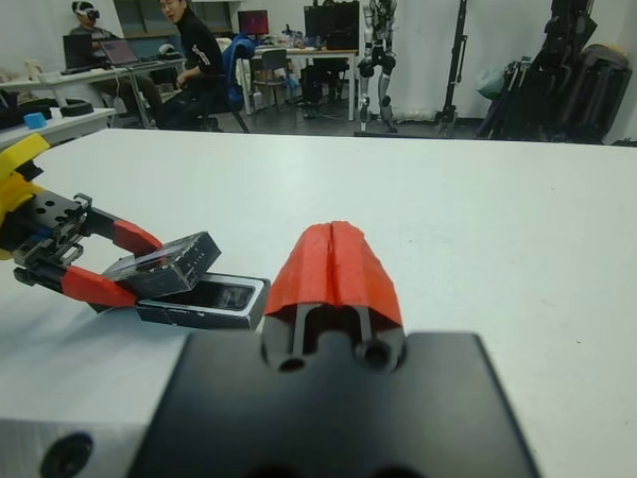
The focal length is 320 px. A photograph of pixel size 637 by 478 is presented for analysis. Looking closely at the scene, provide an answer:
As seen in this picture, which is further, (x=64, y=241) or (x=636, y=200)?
(x=636, y=200)

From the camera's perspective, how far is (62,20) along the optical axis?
9.567 ft

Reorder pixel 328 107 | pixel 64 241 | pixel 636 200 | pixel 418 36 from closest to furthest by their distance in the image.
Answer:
pixel 64 241 < pixel 636 200 < pixel 418 36 < pixel 328 107

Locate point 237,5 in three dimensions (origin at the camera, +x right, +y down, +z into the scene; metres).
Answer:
(-0.915, -2.630, 3.759)

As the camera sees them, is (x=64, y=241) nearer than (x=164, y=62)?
Yes

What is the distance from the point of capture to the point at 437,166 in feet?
1.840

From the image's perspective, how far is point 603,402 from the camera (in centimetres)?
20.0

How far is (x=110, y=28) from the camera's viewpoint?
3.302 meters

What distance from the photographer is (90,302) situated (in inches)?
10.43

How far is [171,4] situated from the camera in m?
2.198

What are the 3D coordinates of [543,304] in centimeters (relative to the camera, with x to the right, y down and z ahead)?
(20.5, 5.9, 27.9)

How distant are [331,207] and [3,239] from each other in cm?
33.5

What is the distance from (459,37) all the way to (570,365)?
10.731ft

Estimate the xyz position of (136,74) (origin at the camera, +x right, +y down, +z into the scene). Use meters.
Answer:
(-1.548, -1.393, 2.823)

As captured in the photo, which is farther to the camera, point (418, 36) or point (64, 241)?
point (418, 36)

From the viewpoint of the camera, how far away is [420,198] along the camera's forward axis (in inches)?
18.23

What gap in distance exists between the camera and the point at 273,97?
3.848 metres

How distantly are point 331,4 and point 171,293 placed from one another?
3.790 meters

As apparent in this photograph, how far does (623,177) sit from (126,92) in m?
3.477

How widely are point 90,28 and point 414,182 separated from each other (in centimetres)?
393.9

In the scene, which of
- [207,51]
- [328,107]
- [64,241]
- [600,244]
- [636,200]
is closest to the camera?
[64,241]

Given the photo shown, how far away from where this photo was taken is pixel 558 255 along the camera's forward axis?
33.6cm

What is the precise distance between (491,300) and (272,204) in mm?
312
